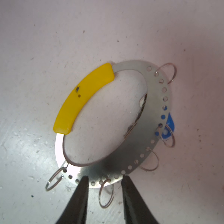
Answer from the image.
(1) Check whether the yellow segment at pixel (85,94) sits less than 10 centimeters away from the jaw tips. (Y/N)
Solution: Y
